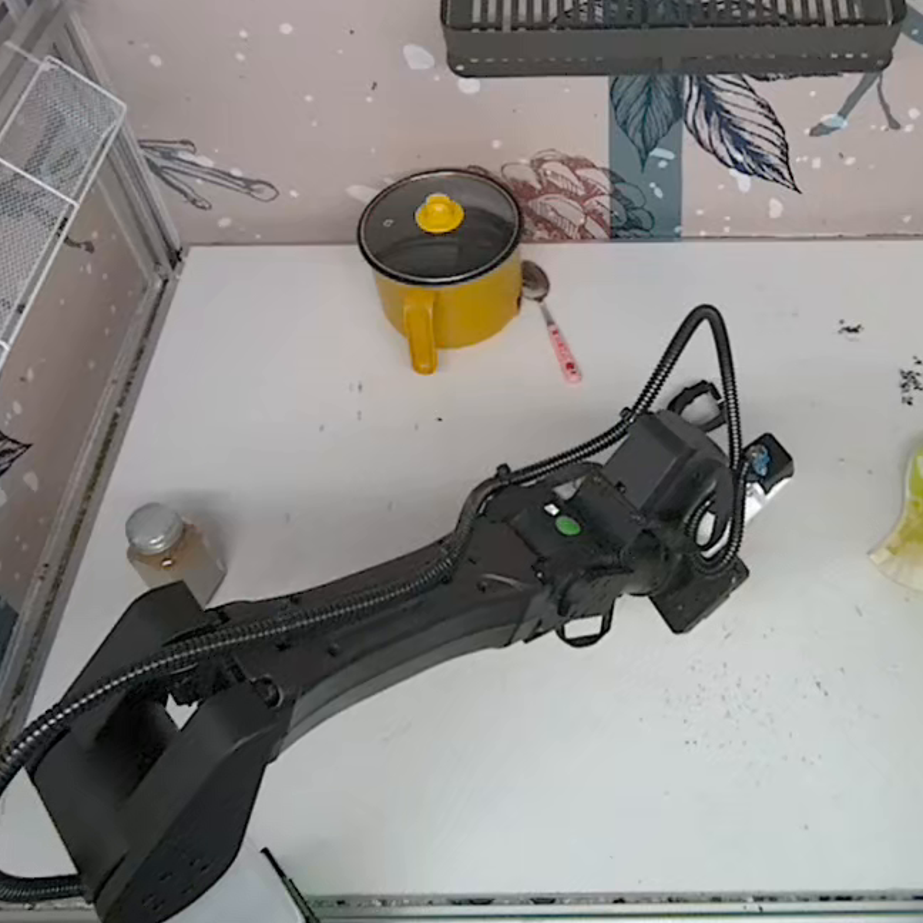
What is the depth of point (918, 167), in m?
1.203
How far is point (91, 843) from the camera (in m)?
0.443
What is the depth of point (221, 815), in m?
0.442
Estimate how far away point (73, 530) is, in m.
1.053
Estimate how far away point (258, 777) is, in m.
0.444
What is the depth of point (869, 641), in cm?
92.6
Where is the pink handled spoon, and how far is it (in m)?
(534, 281), 1.187 m
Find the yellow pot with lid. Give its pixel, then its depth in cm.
(439, 244), 108.7 cm
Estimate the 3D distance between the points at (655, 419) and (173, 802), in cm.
33.7
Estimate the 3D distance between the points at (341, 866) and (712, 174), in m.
0.791
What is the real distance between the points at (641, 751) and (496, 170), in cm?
65.4
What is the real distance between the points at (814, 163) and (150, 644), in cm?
93.3
